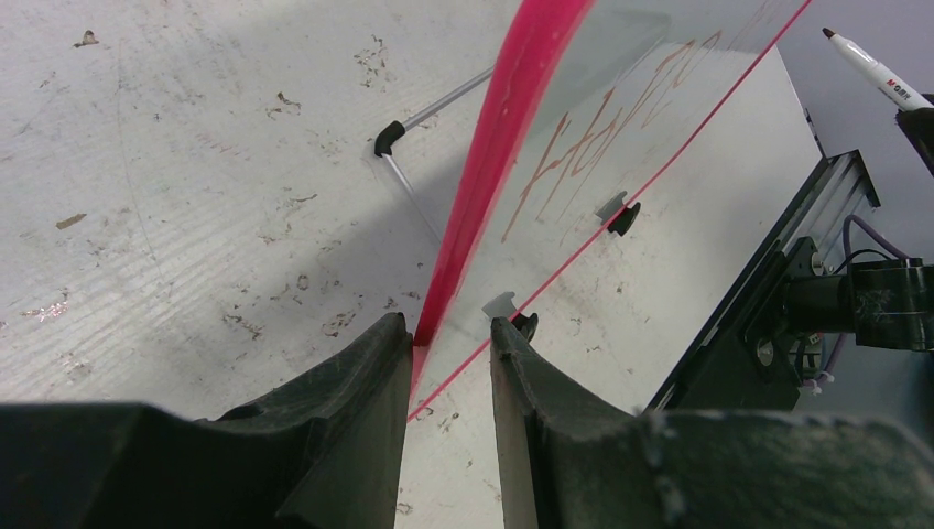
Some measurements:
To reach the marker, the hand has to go right.
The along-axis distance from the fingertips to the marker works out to 7.0 inches.
